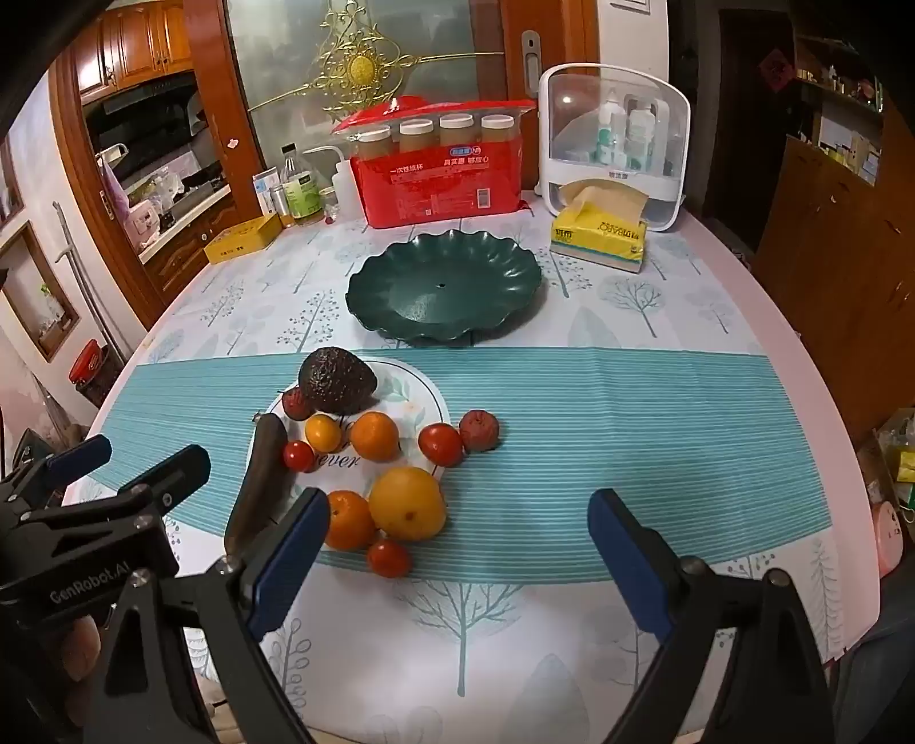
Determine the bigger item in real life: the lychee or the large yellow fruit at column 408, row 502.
The large yellow fruit.
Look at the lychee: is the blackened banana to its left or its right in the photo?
Left.
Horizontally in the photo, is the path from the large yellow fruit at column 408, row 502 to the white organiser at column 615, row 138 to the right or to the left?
Right.
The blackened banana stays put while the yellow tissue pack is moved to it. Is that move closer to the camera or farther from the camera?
Closer.
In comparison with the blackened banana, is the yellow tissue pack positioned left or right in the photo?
Right.
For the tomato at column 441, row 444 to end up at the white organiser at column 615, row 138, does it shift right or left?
Right.
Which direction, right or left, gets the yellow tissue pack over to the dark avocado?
Left.
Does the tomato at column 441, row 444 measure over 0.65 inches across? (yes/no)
Yes.
